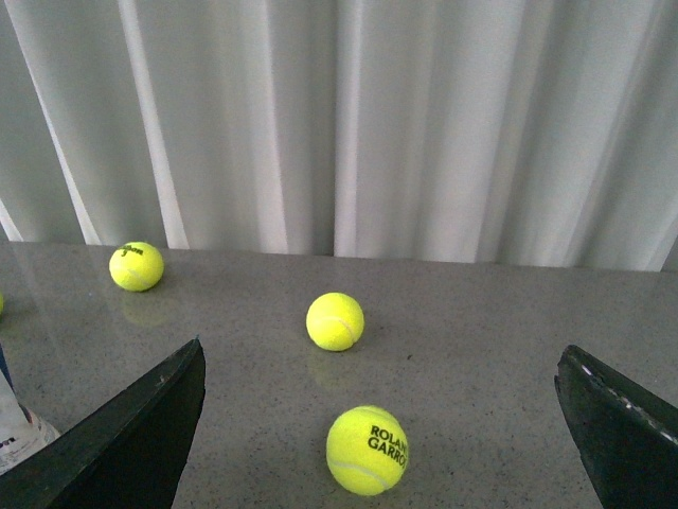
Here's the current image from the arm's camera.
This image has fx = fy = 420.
Query: Measure how far the can @ (13,424) sits above or below the gripper's centerline in the wrist view.
Result: That's 19.2 centimetres down, gripper frame.
Query: Along the approach axis, how far is the can @ (13,424) ahead of the jaws?
Result: About 13.1 centimetres along the axis.
Query: is the can @ (13,424) on the gripper's right side
Result: no
